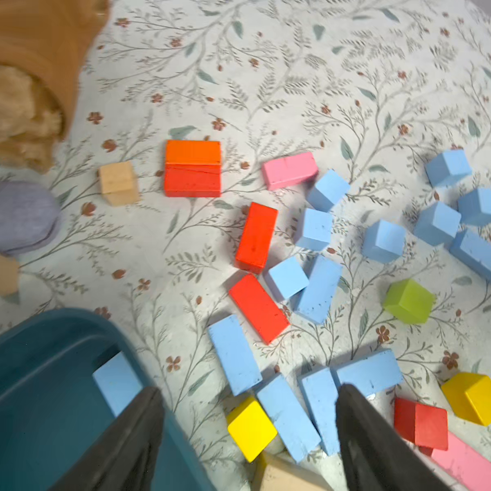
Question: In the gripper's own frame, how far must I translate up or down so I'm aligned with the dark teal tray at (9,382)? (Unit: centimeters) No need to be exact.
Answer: down 11 centimeters

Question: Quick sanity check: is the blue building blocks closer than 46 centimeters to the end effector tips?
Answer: yes

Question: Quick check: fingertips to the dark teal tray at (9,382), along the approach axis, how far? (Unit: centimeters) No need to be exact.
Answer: 9 centimeters

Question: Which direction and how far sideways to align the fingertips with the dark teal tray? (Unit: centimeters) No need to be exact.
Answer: left 20 centimeters

